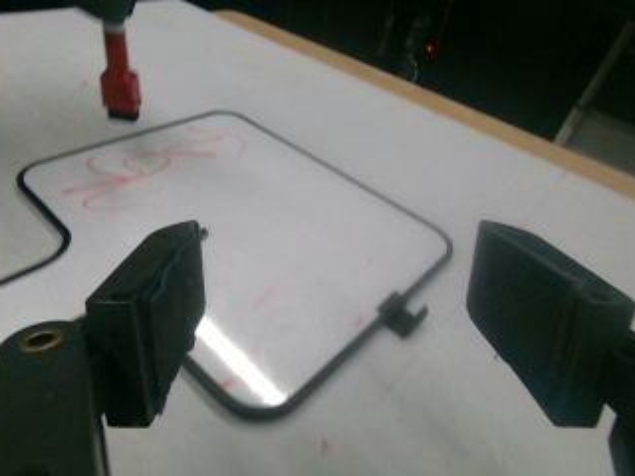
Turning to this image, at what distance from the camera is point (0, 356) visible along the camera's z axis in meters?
0.060

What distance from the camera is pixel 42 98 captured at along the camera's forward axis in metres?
0.305

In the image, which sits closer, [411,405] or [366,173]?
[411,405]

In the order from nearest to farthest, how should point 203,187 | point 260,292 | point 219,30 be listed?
point 260,292
point 203,187
point 219,30

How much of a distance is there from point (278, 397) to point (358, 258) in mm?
89

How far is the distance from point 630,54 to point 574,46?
149 millimetres

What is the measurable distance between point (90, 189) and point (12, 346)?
0.625 feet

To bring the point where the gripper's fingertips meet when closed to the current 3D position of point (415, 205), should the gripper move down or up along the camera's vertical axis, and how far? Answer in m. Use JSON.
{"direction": "up", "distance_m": 0.027}

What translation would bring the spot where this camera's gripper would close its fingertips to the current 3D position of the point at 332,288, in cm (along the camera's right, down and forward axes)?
(0.2, 1.7, 9.1)

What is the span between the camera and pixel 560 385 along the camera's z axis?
75 mm

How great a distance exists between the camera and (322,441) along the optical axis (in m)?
0.151

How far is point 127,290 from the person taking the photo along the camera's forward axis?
2.63 inches

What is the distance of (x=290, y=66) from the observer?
43.3 centimetres

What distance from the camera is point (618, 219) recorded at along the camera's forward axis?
30.6 centimetres

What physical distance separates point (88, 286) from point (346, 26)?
153.2cm

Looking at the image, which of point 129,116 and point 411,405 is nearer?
point 411,405

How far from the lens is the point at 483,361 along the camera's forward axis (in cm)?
19.0

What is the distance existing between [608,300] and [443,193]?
0.232 meters

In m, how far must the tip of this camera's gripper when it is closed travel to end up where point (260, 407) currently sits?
0.071

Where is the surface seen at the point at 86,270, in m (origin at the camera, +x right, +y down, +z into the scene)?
(-0.102, 0.015, 0.186)

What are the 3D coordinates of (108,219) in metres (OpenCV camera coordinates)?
(-0.106, -0.010, 0.215)

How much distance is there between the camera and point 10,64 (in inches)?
13.23

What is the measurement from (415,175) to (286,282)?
0.149 m

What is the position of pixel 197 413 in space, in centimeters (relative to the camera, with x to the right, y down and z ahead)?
(-4.3, 6.2, 15.1)

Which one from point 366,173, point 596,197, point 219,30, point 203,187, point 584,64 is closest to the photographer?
point 203,187

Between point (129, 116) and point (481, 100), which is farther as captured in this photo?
point (481, 100)

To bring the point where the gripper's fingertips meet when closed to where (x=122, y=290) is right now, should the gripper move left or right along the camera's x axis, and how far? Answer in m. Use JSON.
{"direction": "left", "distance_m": 0.036}
